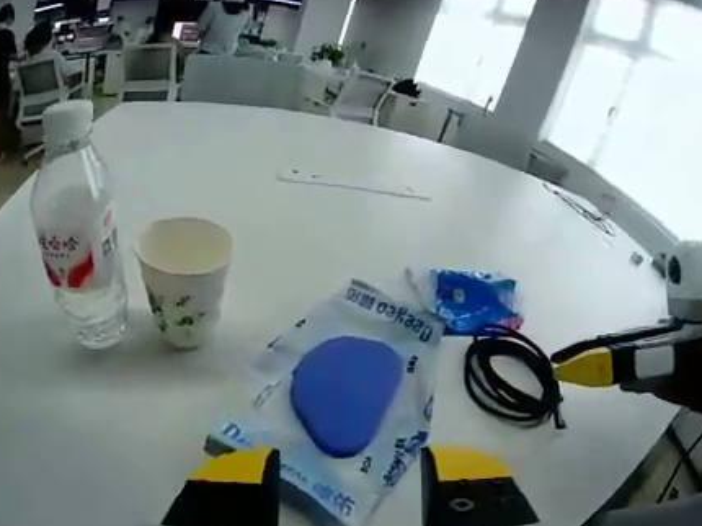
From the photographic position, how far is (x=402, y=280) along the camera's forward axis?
39.0cm

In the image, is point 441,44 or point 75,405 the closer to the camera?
point 75,405

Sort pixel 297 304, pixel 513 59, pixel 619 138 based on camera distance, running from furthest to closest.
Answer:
1. pixel 513 59
2. pixel 619 138
3. pixel 297 304

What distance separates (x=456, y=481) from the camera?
80mm

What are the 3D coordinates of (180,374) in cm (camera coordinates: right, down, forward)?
(-12.2, 7.6, 21.4)

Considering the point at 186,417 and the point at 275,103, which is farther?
the point at 275,103

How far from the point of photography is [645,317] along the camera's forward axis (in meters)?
0.58

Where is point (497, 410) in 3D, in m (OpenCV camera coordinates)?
(0.127, 0.124, 0.258)

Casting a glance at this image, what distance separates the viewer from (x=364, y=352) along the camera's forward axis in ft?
0.88

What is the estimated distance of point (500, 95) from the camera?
2.90 metres

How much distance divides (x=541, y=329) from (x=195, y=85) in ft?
3.87

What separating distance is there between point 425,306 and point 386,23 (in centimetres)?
623.7

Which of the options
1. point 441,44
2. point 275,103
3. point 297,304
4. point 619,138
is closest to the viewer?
point 297,304

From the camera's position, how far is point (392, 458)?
0.20 meters

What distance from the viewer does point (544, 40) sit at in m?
2.30

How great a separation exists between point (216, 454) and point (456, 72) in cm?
441.1

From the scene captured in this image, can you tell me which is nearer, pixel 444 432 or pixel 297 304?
pixel 444 432

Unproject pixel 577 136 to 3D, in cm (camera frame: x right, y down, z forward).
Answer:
(185.2, -110.3, 227.6)

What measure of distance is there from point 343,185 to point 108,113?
0.71m

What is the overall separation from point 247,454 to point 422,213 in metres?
0.53

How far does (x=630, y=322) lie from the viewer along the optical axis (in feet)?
1.71

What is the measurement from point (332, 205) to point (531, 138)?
2870mm

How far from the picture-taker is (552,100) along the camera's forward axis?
2.36m
